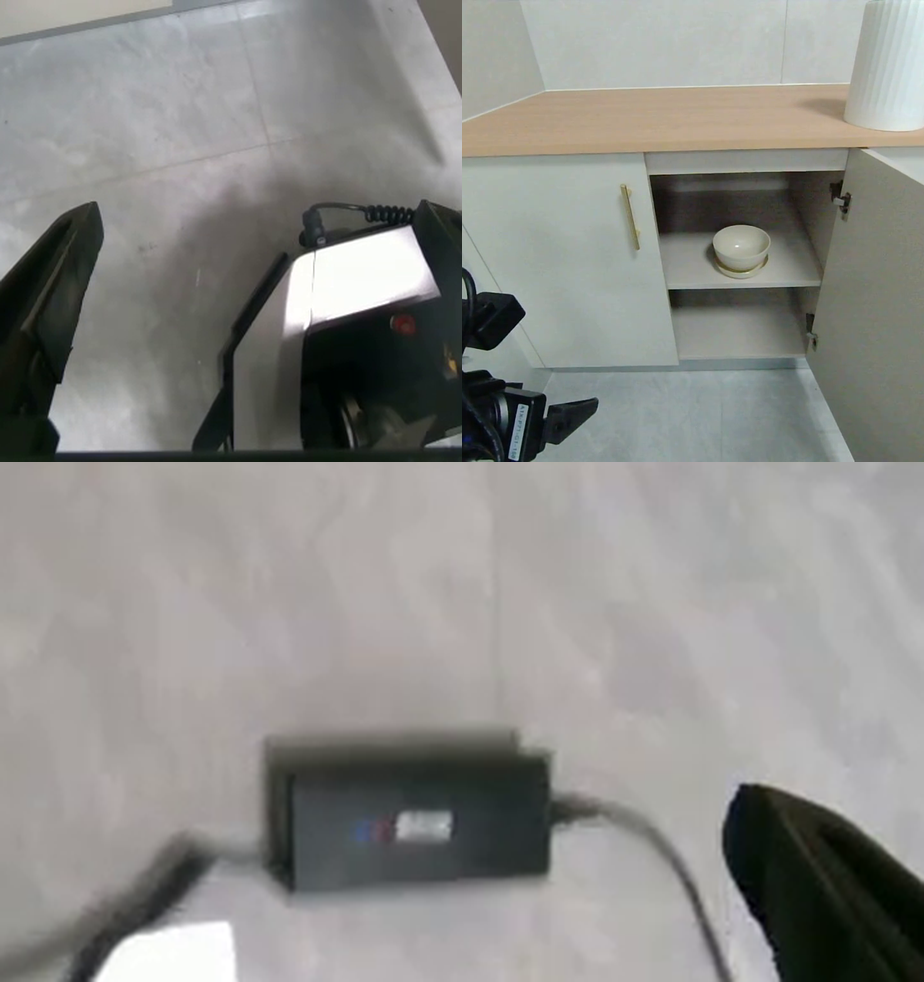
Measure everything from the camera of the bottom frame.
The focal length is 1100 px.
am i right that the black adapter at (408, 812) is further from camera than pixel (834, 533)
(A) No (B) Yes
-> A
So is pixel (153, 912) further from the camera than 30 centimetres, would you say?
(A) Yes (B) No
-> A
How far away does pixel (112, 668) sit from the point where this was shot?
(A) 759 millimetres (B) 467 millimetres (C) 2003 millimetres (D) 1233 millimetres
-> A
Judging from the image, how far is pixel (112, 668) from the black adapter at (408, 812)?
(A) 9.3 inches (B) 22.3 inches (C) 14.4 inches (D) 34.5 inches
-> A
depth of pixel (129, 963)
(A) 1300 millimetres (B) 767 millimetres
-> B
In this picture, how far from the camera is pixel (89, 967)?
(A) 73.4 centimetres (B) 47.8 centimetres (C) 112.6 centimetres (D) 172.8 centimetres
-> A
